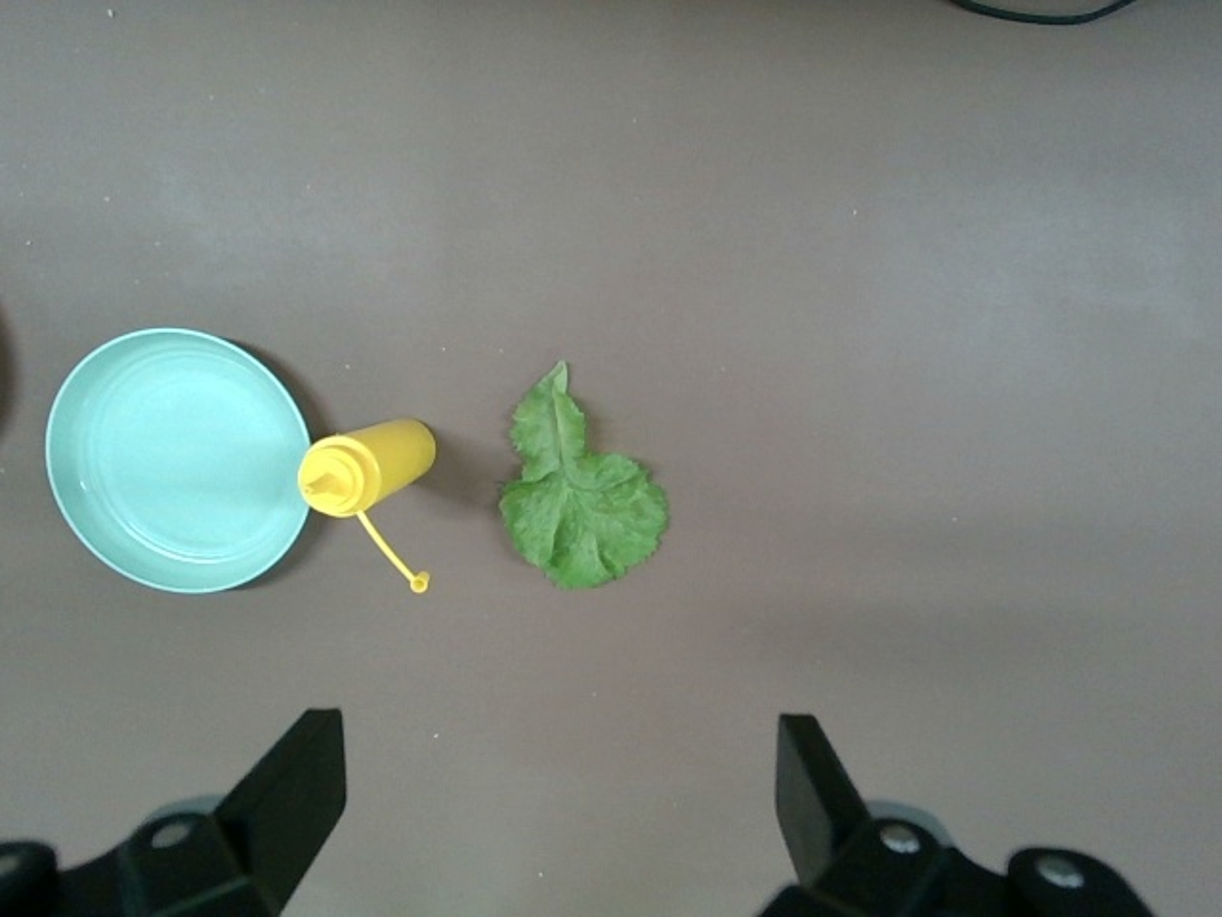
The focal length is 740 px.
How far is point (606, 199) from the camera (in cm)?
53.2
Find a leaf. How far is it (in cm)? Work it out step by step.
Pixel: (583, 514)
Opposite edges: (514, 422), (627, 568)
Size in pixels = √((627 - 514)² + (568 - 422)²) = 185 px
True size ≈ 14.2 cm
Depth = focal length × true size / size in pixels = 740 × 14.2 / 185 = 56.8 cm
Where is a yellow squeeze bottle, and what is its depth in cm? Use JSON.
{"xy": [350, 472], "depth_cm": 41.4}
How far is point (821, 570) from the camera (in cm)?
57.4
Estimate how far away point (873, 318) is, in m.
0.543
